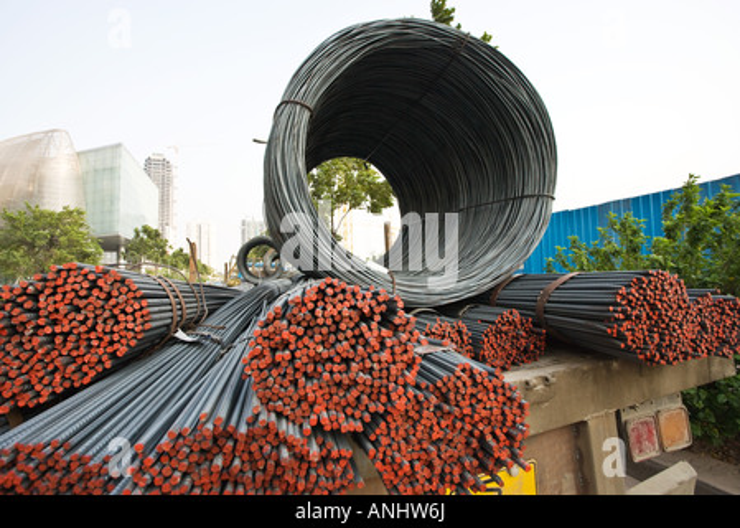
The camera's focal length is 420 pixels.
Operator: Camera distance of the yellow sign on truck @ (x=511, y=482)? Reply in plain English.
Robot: The distance between the lens and the yellow sign on truck @ (x=511, y=482) is 1.35 meters.
